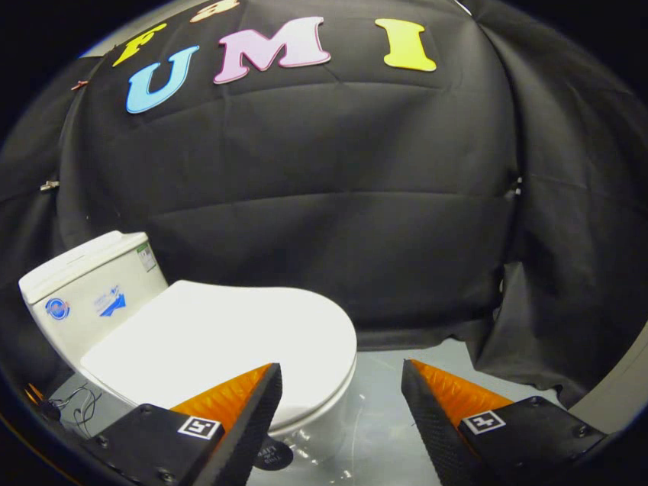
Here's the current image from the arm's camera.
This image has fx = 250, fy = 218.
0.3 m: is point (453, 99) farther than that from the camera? yes
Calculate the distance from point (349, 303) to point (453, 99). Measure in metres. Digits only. 0.826
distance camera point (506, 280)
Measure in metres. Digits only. 0.704
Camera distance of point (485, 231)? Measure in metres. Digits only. 0.703
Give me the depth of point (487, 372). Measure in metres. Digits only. 0.592
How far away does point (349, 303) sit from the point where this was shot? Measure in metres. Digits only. 0.813
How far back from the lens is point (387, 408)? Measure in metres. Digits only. 0.549
